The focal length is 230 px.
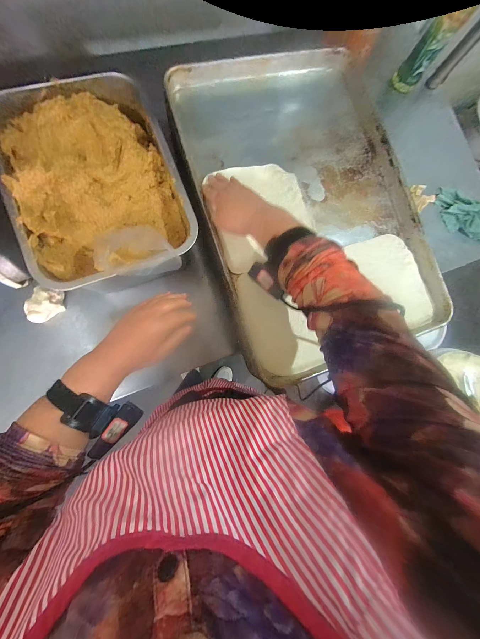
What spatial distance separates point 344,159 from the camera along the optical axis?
1.552 ft

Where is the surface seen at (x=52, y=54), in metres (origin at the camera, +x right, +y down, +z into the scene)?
(-0.481, -0.680, 0.590)

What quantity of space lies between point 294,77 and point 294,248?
452 millimetres

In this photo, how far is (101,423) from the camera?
287mm

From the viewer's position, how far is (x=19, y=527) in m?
0.210

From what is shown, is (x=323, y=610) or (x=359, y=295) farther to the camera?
(x=359, y=295)

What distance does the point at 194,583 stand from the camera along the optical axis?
13.9cm

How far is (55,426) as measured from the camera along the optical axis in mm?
250

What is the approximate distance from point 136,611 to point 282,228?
1.185 feet

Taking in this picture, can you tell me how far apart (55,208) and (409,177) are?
3.150 ft

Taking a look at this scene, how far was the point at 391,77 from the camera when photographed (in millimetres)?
673

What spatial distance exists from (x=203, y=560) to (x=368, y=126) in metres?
0.711

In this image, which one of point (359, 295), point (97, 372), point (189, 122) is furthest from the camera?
point (189, 122)

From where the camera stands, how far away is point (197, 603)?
13.2 centimetres

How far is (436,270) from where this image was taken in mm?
445

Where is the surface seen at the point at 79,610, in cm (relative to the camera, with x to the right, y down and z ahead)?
(-9.5, 17.3, 13.6)

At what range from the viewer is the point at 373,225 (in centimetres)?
46.8

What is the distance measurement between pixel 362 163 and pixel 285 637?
2.137 ft

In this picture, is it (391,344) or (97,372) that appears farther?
(97,372)

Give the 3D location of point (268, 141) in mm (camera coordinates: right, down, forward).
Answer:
(56, -354, 456)

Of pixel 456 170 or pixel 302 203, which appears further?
pixel 456 170

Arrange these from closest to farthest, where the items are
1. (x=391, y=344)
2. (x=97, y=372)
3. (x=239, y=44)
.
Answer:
(x=391, y=344) → (x=97, y=372) → (x=239, y=44)

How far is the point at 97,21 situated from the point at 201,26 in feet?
0.824
